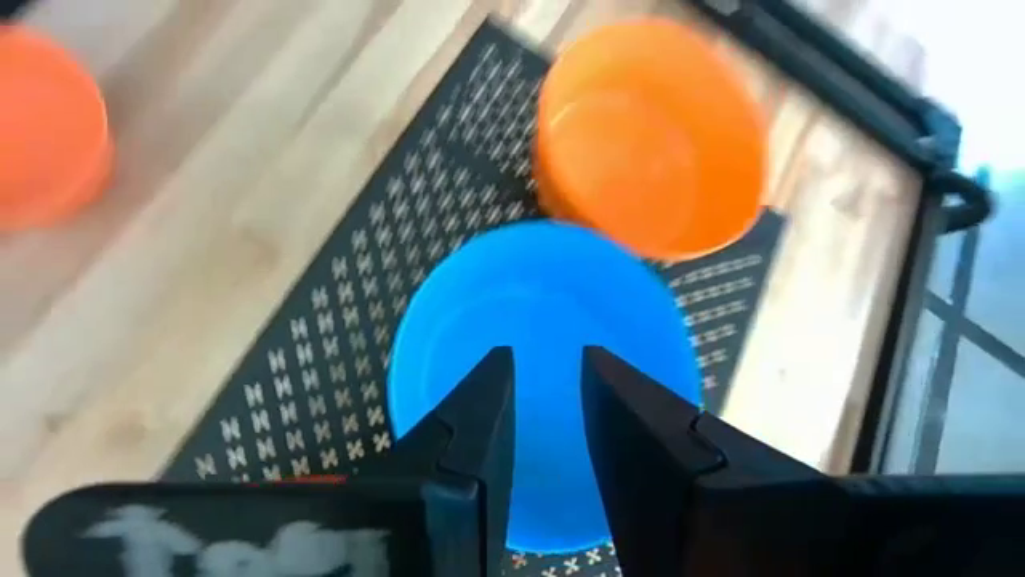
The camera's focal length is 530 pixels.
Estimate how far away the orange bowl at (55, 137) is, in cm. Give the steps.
Real size ~ 10.3 cm
Opposite edges: (56, 45), (56, 221)
Size in the image = 221 - 45 = 176 px
Distance = focal length * real size / size in the image = 530 * 10.3 / 176 = 31.0 cm
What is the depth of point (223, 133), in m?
0.368
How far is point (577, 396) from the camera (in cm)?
22.4
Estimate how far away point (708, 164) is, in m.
0.267
